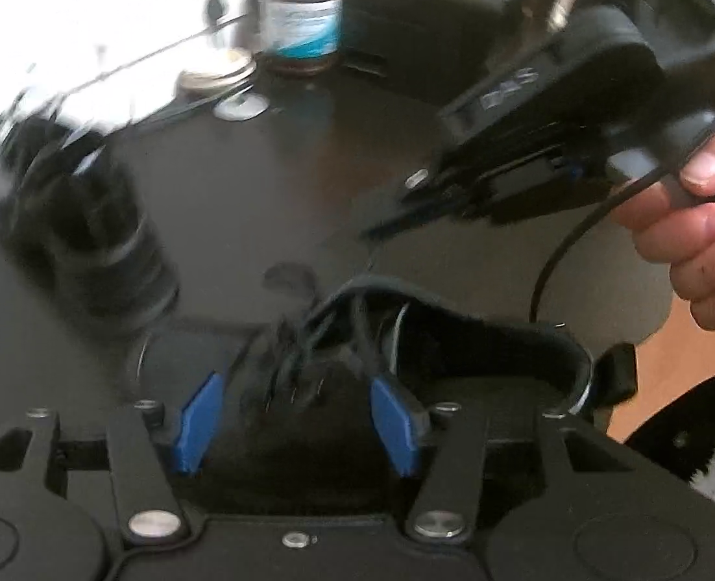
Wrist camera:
Question: Compared with the spot at (x=380, y=114), is the spot at (x=410, y=247) closer to the camera?
A) No
B) Yes
Answer: B

Question: Compared with the spot at (x=627, y=155), is the spot at (x=576, y=327) closer to the camera?
A) No
B) Yes
Answer: A

Question: Compared with the spot at (x=6, y=69), is the spot at (x=265, y=28) closer to the camera?
A) Yes
B) No
Answer: B

Question: Along the viewing direction, how far away is the spot at (x=190, y=340)?
A) 2402 mm
B) 1125 mm
C) 527 mm
D) 247 mm
Answer: D

Question: How far is the spot at (x=190, y=340) from the spot at (x=410, y=247)?
A) 148 mm
B) 299 mm
C) 211 mm
D) 424 mm
Answer: C

